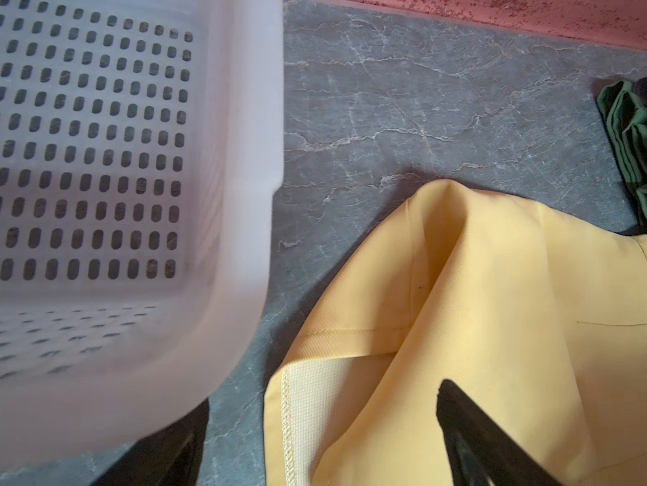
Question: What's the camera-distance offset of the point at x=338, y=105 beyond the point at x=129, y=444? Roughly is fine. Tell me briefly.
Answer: The gap is 3 inches.

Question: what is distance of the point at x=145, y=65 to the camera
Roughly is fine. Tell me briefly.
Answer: It's about 7 inches away.

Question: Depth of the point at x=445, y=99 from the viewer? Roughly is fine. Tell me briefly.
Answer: 10 inches, roughly.

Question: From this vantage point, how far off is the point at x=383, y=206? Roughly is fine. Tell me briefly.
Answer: I'd estimate 9 inches.

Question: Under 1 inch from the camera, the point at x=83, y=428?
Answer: No

